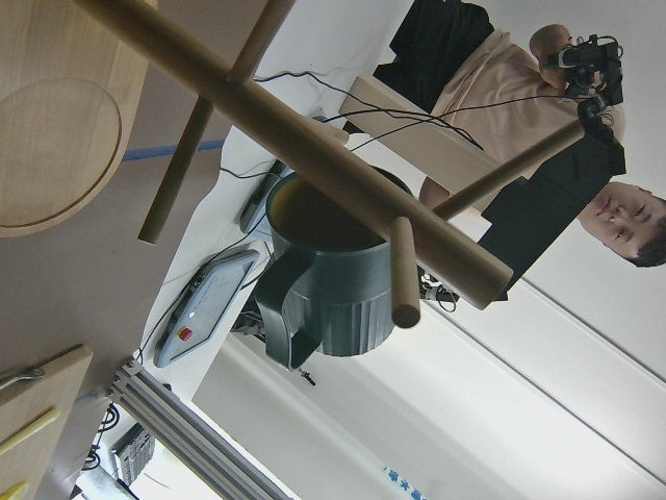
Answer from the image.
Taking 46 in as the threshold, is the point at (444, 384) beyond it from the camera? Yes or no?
Yes
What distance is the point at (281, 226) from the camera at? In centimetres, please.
26.0 cm
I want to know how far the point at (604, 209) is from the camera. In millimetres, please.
1315 mm
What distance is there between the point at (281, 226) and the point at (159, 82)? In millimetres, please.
214 mm
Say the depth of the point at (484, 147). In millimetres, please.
1411 mm
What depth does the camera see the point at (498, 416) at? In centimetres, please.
262.6 cm
